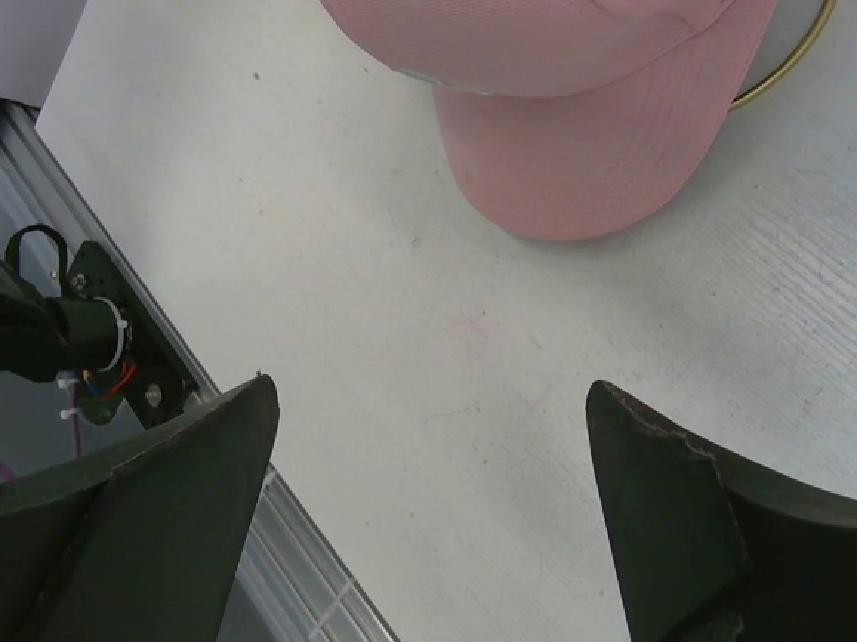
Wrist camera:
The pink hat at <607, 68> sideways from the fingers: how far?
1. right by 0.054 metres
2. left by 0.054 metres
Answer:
1.
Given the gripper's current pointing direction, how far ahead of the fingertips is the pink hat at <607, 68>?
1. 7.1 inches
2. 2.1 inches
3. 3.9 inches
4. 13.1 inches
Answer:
3.
